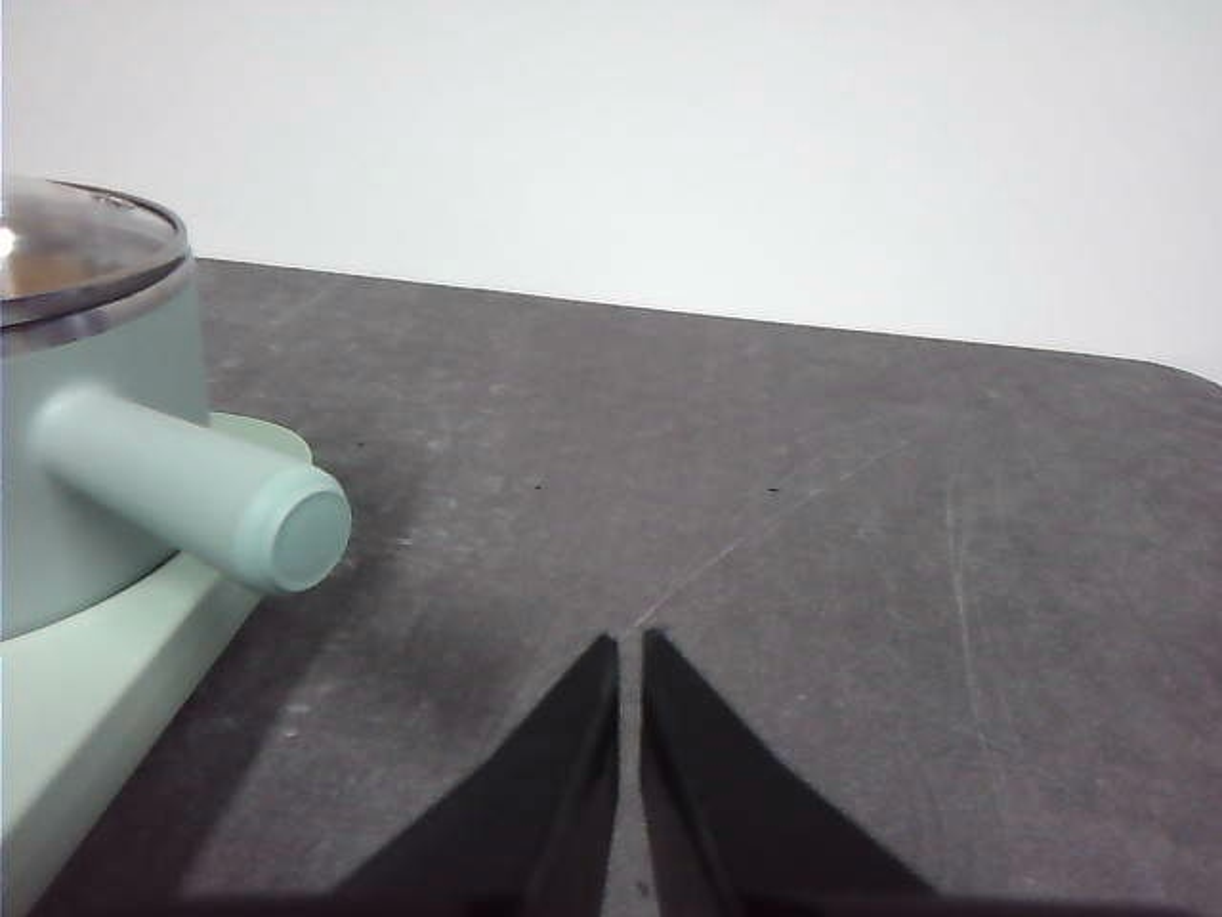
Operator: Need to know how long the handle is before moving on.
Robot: 0.087 m
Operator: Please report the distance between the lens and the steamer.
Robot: 0.222 m
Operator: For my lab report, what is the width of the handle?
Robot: 0.030 m
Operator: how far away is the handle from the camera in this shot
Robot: 0.199 m
